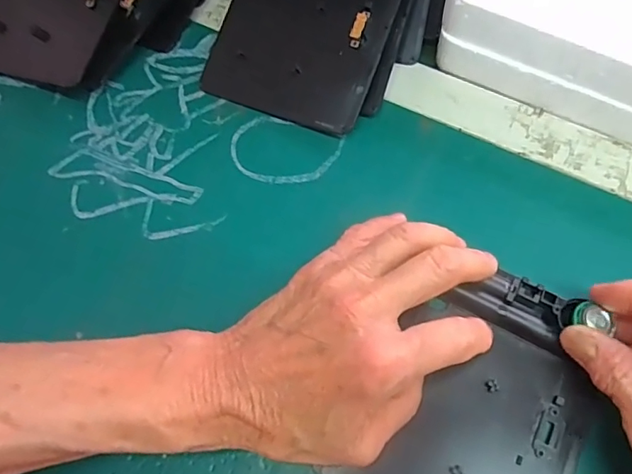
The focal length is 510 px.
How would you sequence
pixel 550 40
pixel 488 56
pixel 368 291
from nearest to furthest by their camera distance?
1. pixel 368 291
2. pixel 550 40
3. pixel 488 56

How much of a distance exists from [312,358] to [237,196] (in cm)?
12.4

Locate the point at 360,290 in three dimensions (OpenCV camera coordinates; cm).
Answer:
(2.0, 2.2, 22.2)

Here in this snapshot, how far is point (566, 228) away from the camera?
288 millimetres

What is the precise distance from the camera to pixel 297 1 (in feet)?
1.063

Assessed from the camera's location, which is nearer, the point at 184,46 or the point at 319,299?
the point at 319,299

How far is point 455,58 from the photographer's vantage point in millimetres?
323

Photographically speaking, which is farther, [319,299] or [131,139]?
[131,139]

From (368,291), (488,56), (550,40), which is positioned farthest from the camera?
(488,56)

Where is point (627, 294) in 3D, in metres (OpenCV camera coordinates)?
(0.141, 0.026, 0.221)

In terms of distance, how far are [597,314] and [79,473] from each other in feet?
0.836

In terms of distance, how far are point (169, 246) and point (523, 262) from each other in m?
0.203

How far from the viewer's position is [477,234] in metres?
0.296

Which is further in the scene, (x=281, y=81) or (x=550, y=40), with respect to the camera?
(x=281, y=81)

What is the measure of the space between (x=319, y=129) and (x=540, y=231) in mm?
147

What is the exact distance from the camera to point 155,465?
0.838 ft

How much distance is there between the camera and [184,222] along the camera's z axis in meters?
0.303

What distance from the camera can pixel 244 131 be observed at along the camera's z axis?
1.068 feet

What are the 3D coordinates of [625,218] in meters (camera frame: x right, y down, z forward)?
(0.181, -0.011, 0.283)

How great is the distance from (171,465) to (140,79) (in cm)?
23.7

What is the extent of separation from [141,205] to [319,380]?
0.523 feet

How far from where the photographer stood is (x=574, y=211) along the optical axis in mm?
289

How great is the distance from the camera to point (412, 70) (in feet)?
1.093
